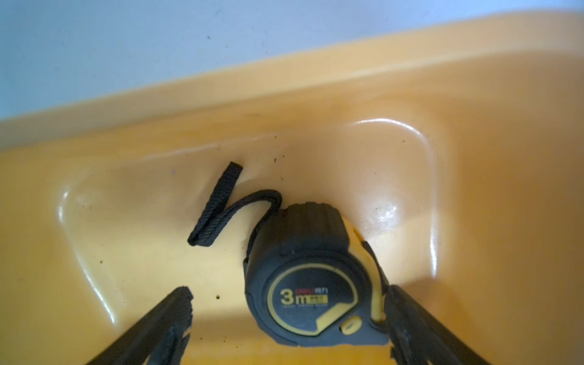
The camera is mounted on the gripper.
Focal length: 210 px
To center the black strap at 216,217 on the gripper's axis, what sideways and vertical motion is required, in centimeters? Roughly is fine. Don't use digits.
Four centimetres left / two centimetres up.
tcp to the black strap at 216,217 along the approach axis, how far
Use centimeters. Roughly is fine. Don't use digits.
Three centimetres.
What is the current distance between the fingertips and the black-and-yellow tape measure at 321,295, in centimeters? Roughly is fine. Don't use digits.
Two centimetres.
